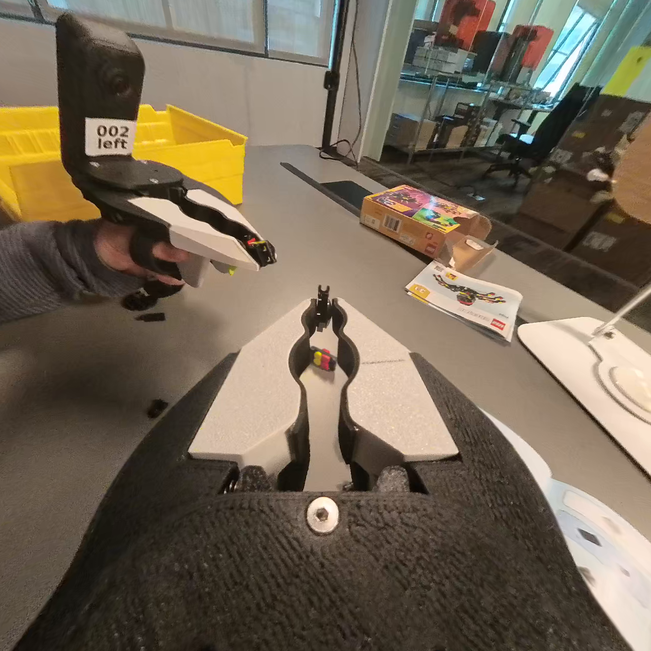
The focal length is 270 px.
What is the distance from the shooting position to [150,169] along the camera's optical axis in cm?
23.5

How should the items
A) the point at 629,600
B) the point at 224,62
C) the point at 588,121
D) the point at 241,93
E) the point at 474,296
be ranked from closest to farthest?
the point at 629,600 < the point at 474,296 < the point at 224,62 < the point at 241,93 < the point at 588,121

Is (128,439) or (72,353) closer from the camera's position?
(128,439)

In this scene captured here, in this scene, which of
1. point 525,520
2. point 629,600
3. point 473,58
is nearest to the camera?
point 525,520

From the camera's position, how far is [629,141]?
2.601 metres

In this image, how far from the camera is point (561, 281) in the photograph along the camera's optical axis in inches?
74.41

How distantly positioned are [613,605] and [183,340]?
358mm

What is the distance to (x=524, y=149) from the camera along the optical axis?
3.168 m

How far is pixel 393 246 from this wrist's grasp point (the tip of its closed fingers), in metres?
0.349

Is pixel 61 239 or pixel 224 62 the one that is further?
pixel 224 62

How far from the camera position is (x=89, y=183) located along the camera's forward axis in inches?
7.79

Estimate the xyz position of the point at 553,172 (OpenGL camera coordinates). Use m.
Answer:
(1.802, 1.211, -2.155)

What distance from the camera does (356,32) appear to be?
8.746 feet

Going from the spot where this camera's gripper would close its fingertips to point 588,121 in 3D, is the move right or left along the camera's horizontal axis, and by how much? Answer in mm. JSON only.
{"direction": "right", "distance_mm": 2605}

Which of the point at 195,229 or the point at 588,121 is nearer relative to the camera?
the point at 195,229

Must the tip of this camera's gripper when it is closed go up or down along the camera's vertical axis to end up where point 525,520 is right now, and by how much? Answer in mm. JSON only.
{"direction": "down", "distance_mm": 51}

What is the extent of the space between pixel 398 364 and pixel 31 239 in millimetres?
311

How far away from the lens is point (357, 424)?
7.1 centimetres

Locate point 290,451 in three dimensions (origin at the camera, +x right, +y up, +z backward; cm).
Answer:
(-0.9, -3.3, -7.2)

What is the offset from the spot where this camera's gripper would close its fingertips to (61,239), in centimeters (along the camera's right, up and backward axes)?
(-21.8, 5.7, -7.3)

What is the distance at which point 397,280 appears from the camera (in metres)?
0.390

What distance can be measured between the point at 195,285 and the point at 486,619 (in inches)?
9.59

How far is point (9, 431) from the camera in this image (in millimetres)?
192

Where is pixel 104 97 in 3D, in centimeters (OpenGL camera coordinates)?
(-15.3, 15.8, -19.0)

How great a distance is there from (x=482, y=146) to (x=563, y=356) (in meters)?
5.155

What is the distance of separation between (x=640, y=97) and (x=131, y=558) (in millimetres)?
7387

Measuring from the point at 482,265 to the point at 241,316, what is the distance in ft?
1.307
